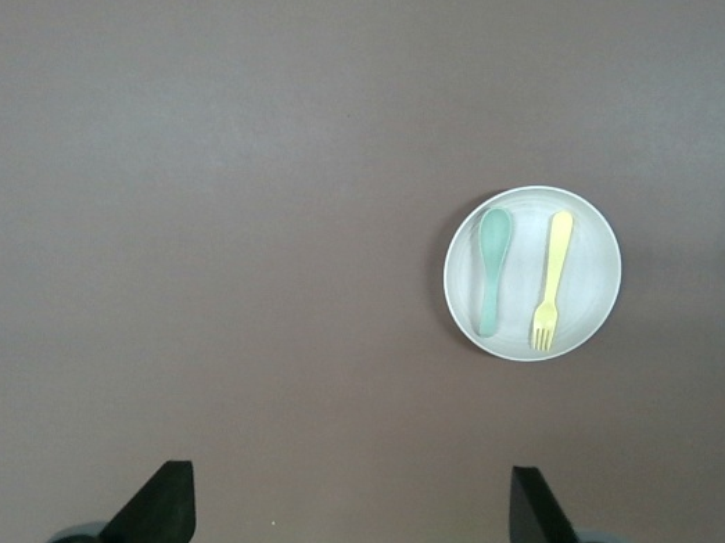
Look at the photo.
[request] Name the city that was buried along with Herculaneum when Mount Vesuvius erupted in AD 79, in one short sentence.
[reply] The city was Pompeii.
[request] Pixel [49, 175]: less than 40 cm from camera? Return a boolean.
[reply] False
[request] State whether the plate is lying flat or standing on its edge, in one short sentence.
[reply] The plate is lying flat.
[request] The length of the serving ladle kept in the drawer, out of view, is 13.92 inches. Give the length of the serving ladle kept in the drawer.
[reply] 13.92 inches
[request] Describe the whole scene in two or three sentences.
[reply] A round white plate sits on a plain brownish-grey surface, toward the right side of the view. A pale green spoon and a pale yellow fork lie on it. Two dark gripper fingers show at the bottom edge, and the rest of the surface is almost entirely bare.
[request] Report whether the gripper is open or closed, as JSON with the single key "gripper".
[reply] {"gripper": "open"}
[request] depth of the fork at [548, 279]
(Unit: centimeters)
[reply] 61.1 cm.
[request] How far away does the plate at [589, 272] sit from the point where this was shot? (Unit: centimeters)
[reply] 61.1 cm.
